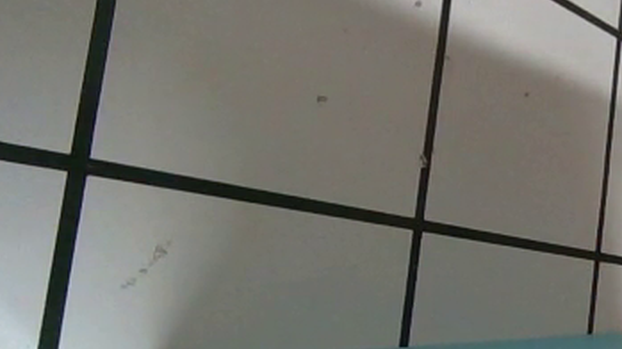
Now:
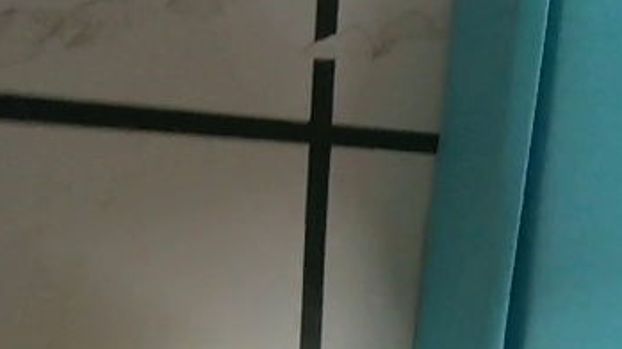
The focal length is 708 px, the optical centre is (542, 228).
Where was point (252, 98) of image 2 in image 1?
out of view
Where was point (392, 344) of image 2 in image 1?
out of view
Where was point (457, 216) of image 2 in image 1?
out of view
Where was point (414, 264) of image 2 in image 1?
out of view
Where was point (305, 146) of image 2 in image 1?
out of view
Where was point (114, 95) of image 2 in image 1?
out of view
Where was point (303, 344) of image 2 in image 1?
out of view
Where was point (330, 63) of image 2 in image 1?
out of view
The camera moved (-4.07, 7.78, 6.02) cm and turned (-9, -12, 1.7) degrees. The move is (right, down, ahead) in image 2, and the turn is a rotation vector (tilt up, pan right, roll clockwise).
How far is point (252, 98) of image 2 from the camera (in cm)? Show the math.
Match in image 1: out of view, so can't triangulate
Estimated depth ≈ 11.5 cm
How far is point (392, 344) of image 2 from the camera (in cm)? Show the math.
Match in image 1: out of view, so can't triangulate
Estimated depth ≈ 13.6 cm
